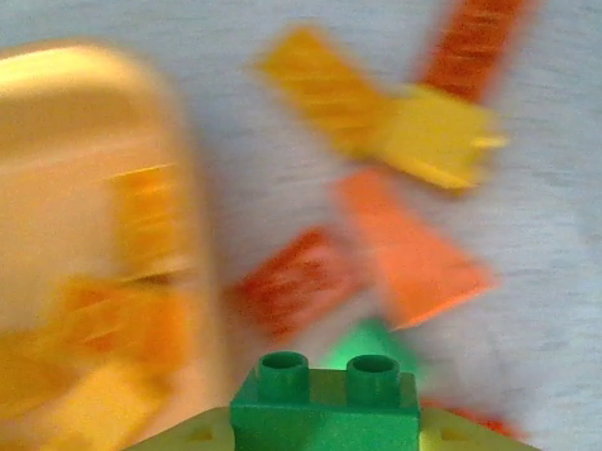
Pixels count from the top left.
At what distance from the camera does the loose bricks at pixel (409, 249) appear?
About 18.9 centimetres.
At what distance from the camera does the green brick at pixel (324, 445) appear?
About 7.4 centimetres.
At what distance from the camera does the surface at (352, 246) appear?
About 22.3 centimetres.
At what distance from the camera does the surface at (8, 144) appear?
About 25.1 centimetres.
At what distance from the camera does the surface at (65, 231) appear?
About 25.0 centimetres.
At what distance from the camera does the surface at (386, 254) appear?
About 19.0 centimetres.
